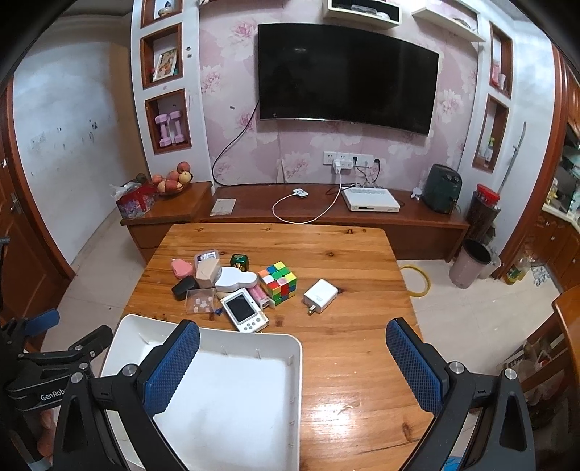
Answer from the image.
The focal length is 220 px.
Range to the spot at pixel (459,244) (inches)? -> 51.8 in
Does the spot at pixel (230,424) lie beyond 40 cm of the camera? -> No
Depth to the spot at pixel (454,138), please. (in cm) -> 112.7 cm
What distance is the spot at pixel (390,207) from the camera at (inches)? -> 47.0 in
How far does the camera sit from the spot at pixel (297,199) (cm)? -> 129.7 cm
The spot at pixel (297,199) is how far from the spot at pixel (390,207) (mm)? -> 557 mm
